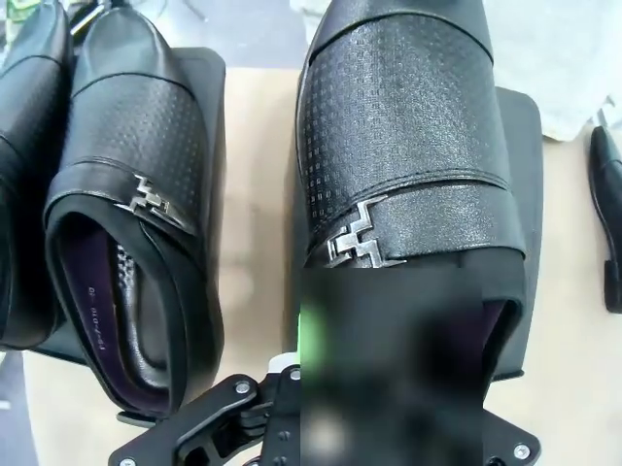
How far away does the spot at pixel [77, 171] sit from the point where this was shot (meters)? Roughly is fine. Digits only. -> 0.14
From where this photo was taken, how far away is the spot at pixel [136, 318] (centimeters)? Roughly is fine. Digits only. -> 20
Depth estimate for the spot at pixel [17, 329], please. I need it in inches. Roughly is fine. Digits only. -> 6
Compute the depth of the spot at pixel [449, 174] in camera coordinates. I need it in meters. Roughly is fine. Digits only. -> 0.11
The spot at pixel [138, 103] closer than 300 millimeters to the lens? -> Yes.
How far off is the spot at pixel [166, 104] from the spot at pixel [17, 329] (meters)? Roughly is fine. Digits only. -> 0.17
